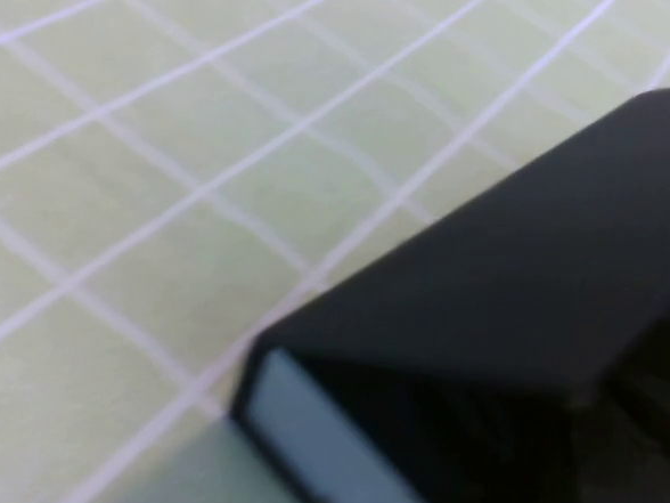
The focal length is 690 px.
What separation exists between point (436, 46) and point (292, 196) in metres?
0.11

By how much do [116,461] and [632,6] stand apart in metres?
0.32

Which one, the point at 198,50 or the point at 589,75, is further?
the point at 589,75

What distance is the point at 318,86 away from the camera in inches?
9.33

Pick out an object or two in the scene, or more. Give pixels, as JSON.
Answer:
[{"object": "black lid", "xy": [505, 267]}]

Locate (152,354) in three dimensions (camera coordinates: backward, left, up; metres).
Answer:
(-0.157, 0.042, -0.024)

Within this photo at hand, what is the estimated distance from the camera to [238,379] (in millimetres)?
160

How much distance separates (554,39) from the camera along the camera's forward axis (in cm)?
30.2

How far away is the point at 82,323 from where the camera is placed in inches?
6.17

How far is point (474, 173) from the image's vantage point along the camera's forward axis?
0.23 m

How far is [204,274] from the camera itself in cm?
17.5

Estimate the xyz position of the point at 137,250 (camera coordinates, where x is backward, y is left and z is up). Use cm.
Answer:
(-17.4, 5.0, 0.0)

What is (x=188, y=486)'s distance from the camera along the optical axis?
0.466ft

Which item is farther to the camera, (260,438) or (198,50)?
(198,50)

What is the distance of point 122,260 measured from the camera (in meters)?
0.17

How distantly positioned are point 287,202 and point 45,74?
0.265ft
